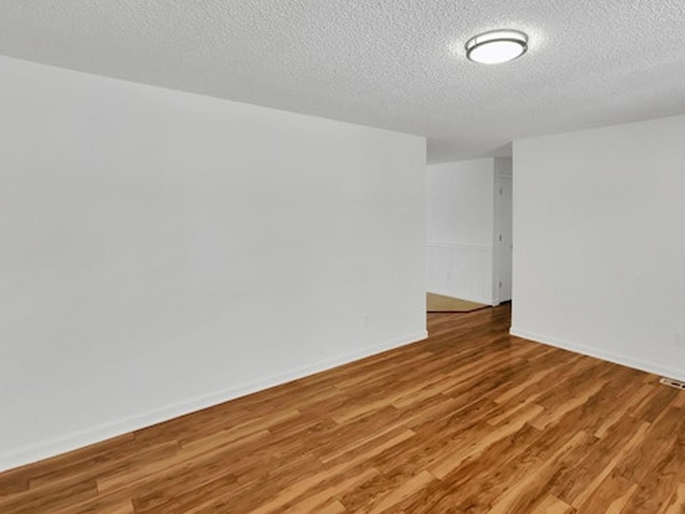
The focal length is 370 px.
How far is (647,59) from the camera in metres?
1.87

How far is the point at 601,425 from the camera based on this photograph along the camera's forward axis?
2.51m

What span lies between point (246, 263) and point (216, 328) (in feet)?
1.79

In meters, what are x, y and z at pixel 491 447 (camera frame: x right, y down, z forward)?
(0.95, 1.18, 2.35)

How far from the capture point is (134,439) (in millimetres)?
2652

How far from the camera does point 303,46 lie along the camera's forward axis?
1907mm

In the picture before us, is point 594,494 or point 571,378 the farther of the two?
point 571,378

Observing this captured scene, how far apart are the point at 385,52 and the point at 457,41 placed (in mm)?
394

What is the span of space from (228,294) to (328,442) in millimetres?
1340

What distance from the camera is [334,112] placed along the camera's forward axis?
3.19 meters

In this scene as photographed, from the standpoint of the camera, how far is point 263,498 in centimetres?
207

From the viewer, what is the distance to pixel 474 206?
5877mm

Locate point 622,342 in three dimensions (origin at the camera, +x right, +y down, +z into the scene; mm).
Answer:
(2814, 841, 3518)

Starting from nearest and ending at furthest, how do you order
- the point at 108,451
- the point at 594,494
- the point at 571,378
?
1. the point at 594,494
2. the point at 108,451
3. the point at 571,378

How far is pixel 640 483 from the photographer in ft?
6.47

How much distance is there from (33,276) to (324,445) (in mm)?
2039

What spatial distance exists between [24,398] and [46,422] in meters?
0.20

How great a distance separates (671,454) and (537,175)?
9.44 ft

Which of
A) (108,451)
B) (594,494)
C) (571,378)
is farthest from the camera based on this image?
(571,378)

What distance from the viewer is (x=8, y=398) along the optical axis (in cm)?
237

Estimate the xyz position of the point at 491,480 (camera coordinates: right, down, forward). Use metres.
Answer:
(0.83, 1.21, 2.06)

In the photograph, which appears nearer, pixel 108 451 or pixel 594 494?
pixel 594 494

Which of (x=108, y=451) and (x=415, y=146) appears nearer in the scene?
(x=108, y=451)
